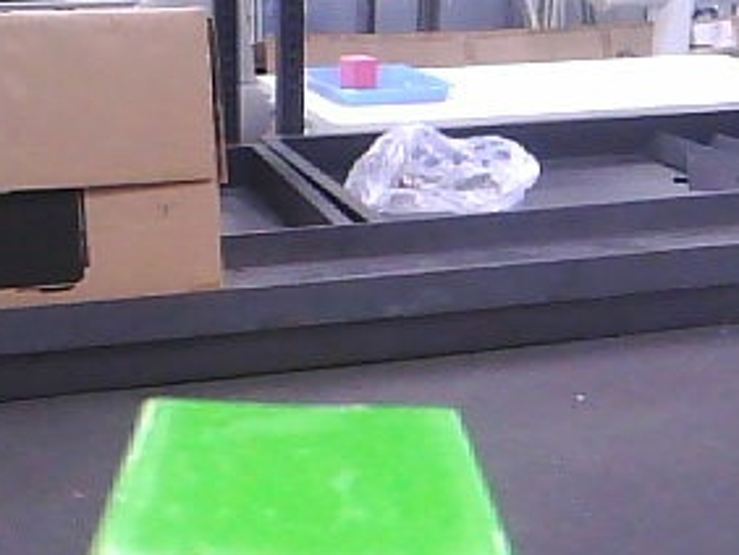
Measure how much further back the surface at <732, 77> is relative to the bright green block at <305, 532>. Answer in inches.
95.0 inches

the depth at the surface at <716, 409>? Answer in inches.
38.0 inches

Range to the surface at <14, 386>? Answer in inches.
36.5 inches

